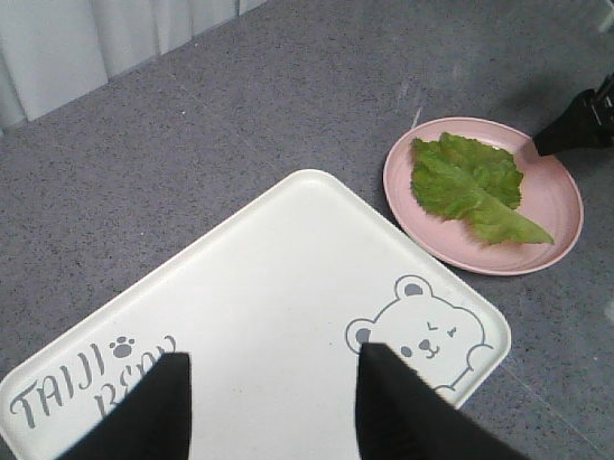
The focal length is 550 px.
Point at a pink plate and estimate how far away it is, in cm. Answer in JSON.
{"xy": [550, 204], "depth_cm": 57.4}
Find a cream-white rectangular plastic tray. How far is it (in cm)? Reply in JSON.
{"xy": [272, 301], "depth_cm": 50.3}
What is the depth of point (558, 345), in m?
0.498
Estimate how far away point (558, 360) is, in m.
0.490
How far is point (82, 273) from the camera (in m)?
0.516
